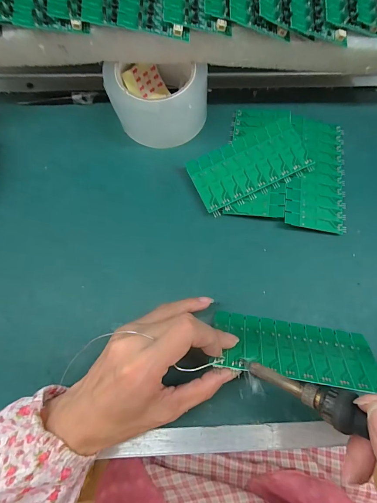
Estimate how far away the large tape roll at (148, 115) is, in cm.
31.9
